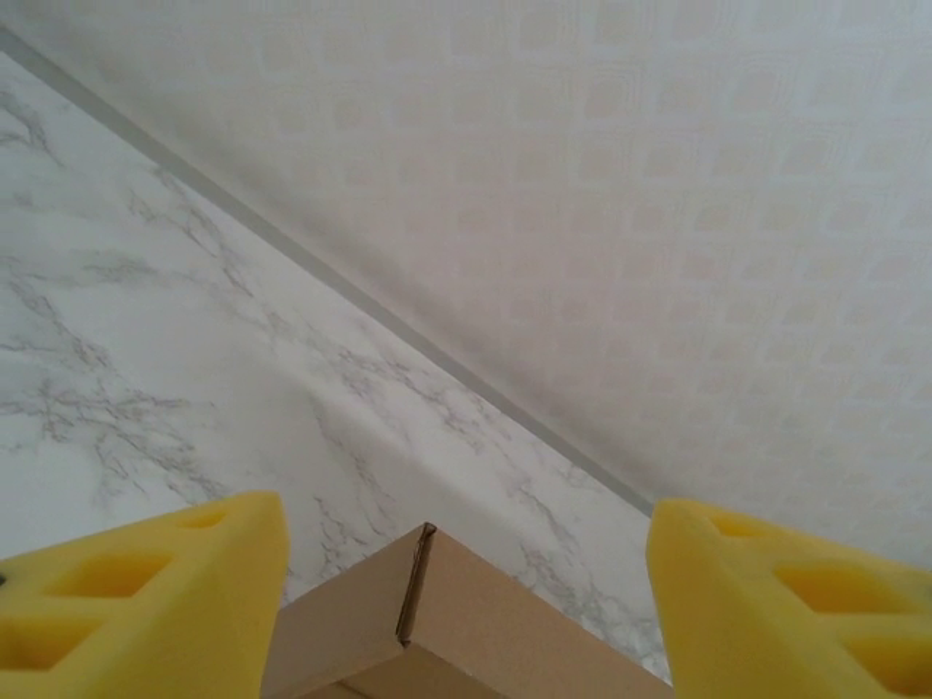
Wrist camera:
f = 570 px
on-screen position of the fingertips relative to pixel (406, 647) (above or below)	Above.
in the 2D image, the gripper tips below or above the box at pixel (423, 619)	Above.
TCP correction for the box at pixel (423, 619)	1.7 cm left, 11.8 cm down.
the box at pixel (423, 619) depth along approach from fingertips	6.4 cm.
